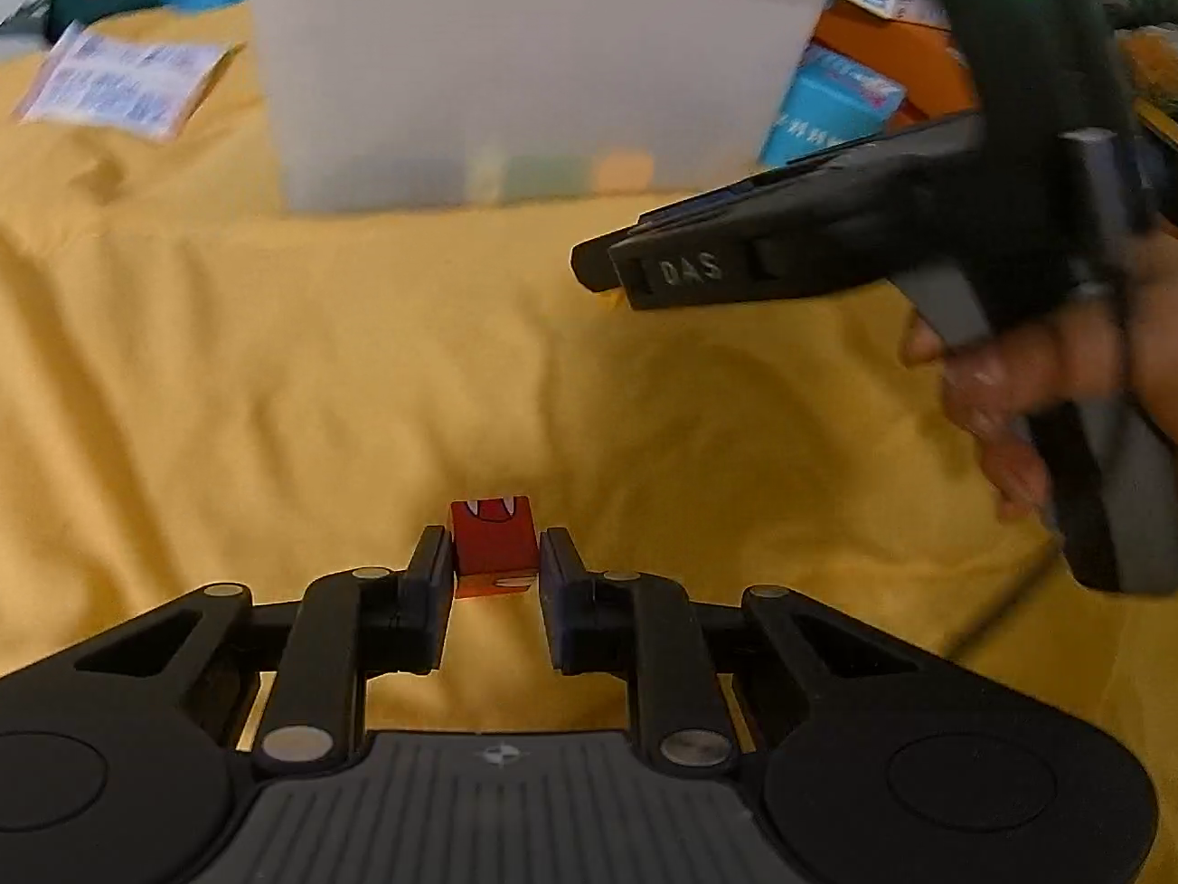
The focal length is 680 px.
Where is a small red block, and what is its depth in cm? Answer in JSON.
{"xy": [494, 543], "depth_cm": 14.7}
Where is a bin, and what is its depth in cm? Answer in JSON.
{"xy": [523, 48], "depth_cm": 23.8}
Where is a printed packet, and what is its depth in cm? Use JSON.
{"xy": [126, 80], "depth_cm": 33.5}
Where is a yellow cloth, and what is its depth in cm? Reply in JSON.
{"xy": [223, 401], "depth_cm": 21.2}
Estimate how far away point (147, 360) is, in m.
0.22
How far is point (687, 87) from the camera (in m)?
0.27
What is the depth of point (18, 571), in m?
0.16
